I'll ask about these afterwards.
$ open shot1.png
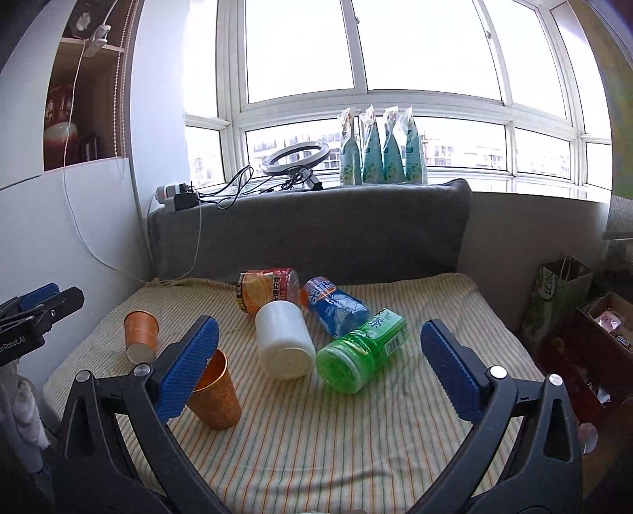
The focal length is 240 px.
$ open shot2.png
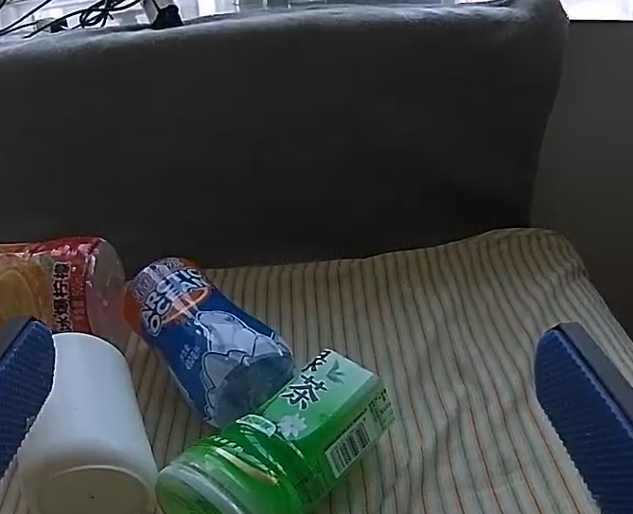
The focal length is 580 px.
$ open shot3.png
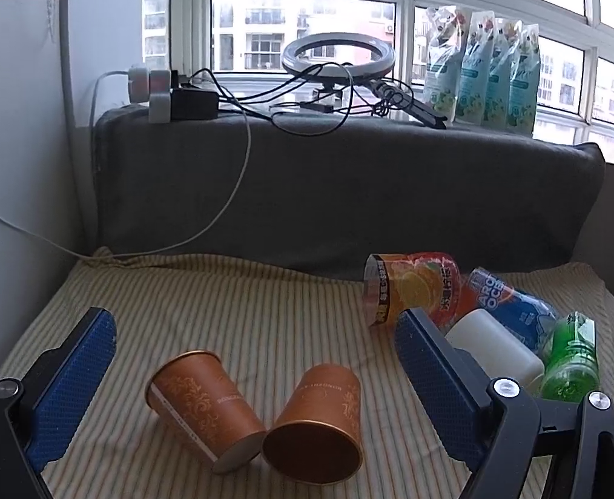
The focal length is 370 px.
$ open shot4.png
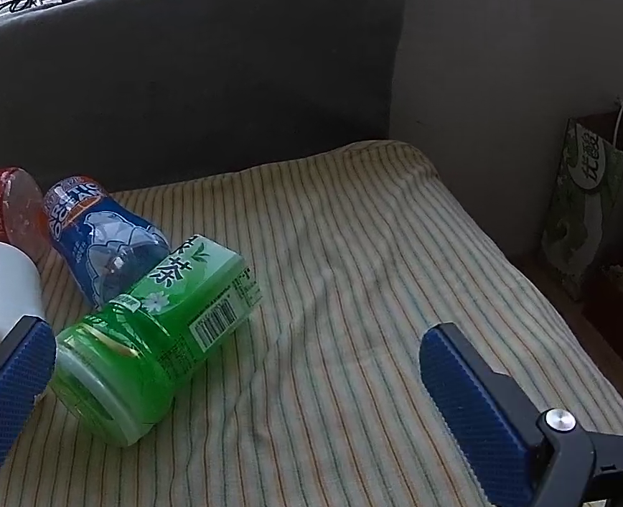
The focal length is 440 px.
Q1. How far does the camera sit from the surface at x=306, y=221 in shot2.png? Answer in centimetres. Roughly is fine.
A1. Around 53 cm.

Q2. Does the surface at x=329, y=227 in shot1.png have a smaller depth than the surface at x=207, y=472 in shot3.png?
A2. Nope.

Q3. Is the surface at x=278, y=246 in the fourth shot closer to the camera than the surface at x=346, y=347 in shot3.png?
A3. Yep.

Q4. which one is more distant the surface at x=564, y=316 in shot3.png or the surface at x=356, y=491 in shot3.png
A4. The surface at x=564, y=316 in shot3.png.

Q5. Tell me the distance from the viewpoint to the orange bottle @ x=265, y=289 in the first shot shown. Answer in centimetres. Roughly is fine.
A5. Around 40 cm.

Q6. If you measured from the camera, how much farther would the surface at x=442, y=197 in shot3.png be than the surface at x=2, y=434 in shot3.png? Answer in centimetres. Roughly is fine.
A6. Around 47 cm.

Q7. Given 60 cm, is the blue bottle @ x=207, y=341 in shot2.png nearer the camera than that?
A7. Yep.

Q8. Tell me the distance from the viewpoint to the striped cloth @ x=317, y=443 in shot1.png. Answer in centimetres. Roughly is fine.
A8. Around 20 cm.

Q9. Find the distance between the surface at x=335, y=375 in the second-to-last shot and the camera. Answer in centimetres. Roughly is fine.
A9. Around 28 cm.

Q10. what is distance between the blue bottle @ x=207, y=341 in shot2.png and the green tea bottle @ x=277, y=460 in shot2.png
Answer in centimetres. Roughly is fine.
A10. Around 9 cm.

